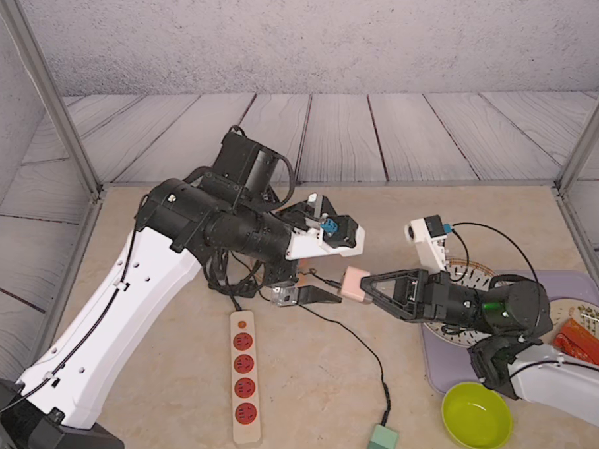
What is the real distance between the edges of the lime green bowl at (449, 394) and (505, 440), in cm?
11.4
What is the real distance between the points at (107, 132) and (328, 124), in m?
0.513
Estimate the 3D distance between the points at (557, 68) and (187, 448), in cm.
102.5
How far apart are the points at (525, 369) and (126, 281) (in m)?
0.474
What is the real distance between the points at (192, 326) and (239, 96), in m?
0.497
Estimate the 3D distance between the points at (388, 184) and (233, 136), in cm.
78.4
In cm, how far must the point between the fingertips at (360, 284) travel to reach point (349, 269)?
2.5
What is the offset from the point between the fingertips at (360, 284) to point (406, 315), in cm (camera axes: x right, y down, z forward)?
5.7, 3.8, -1.7
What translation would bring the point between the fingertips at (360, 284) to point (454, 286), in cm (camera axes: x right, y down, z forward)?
12.7, 0.4, 1.0
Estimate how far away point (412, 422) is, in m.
0.864
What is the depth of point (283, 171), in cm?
124.8
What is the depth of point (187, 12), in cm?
94.5
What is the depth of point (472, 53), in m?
1.008
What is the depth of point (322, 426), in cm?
85.8
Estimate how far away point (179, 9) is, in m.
0.940
